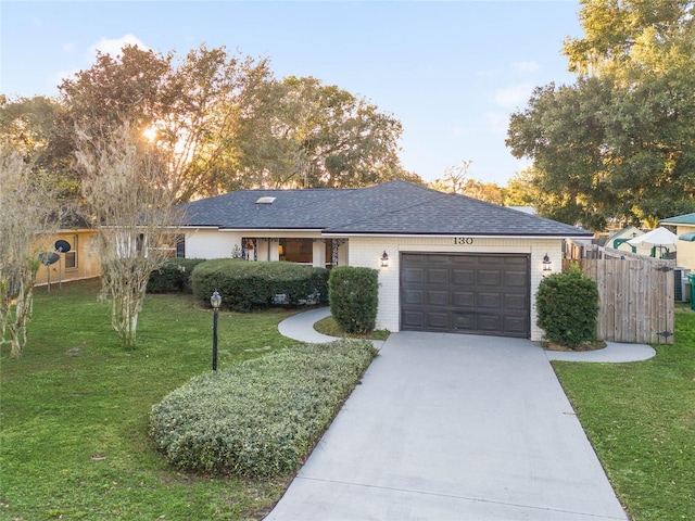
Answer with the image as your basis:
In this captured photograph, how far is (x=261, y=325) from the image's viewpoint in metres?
12.1

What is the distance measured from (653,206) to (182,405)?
75.4 feet

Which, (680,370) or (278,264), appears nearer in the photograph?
(680,370)

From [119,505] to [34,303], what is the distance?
1351 centimetres

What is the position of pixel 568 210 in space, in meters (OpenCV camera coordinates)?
(12.44, -2.84, 26.17)

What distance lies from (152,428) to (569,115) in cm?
2247

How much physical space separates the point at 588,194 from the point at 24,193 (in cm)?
2440

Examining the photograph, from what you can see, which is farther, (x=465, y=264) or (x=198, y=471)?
(x=465, y=264)

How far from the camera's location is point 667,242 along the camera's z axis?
15492 mm

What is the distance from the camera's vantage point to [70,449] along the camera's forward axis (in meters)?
4.98

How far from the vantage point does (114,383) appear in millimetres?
7234

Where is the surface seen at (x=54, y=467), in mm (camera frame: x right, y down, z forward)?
(-2901, 2051, 4609)

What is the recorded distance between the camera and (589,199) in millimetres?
24656

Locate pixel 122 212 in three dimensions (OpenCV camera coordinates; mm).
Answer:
(-4361, -935, 9000)

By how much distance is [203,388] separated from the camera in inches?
241

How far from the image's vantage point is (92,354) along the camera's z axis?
8.91 m

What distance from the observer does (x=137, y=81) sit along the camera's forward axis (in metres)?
21.0

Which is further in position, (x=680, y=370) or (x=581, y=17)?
(x=581, y=17)

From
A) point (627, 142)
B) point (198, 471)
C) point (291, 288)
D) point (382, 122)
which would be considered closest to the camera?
point (198, 471)

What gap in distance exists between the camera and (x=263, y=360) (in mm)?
7625

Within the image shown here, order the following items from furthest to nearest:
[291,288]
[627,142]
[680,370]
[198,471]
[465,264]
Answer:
[627,142]
[291,288]
[465,264]
[680,370]
[198,471]

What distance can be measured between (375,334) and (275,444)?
6.38 m

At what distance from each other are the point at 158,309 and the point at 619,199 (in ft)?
74.3
